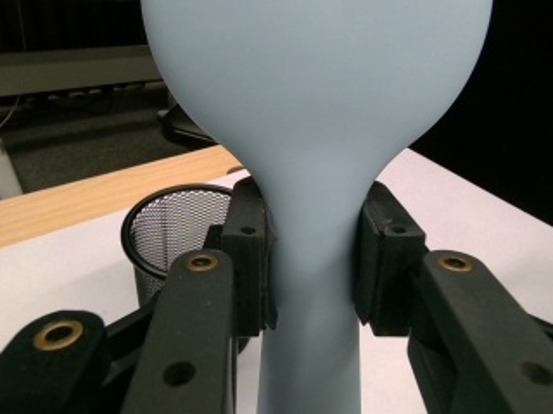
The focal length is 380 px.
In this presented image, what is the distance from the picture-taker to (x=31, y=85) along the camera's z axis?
4.621ft

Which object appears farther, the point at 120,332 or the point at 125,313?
the point at 125,313

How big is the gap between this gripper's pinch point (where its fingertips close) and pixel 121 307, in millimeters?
233

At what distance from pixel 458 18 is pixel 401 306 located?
0.057m

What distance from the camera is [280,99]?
67 mm

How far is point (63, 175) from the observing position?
1451 mm

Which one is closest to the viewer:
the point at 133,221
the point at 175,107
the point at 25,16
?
the point at 133,221

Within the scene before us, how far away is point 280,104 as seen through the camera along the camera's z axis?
0.068 meters

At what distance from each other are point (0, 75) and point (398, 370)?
1.605 meters

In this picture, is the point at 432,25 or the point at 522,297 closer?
the point at 432,25

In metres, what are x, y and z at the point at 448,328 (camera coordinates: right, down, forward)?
(0.028, 0.020, 0.061)

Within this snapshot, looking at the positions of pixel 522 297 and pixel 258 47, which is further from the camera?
pixel 522 297

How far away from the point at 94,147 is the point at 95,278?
4.926 feet

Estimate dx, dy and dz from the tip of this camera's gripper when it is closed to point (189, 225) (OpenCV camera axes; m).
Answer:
(-0.074, 0.011, 0.161)

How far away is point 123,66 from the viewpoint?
1561 millimetres

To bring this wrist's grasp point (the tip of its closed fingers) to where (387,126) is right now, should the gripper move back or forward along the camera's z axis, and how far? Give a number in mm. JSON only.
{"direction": "back", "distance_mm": 39}

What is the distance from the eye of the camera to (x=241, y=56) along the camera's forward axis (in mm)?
64

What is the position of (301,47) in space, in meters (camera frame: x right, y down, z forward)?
(0.004, -0.027, 0.062)

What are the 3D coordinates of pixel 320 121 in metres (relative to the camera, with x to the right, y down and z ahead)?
(0.008, -0.016, 0.070)

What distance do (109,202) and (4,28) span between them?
1477 millimetres

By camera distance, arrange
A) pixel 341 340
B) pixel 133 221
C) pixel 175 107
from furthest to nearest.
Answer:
pixel 175 107, pixel 133 221, pixel 341 340

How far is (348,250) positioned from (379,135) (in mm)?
32

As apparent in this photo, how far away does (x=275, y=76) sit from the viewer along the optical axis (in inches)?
2.56

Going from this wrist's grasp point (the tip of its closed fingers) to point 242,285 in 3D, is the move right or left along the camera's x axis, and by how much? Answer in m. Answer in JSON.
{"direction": "left", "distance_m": 0.018}

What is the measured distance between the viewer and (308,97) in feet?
0.220

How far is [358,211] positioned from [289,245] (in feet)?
0.062

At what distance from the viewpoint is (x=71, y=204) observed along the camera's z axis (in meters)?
0.405
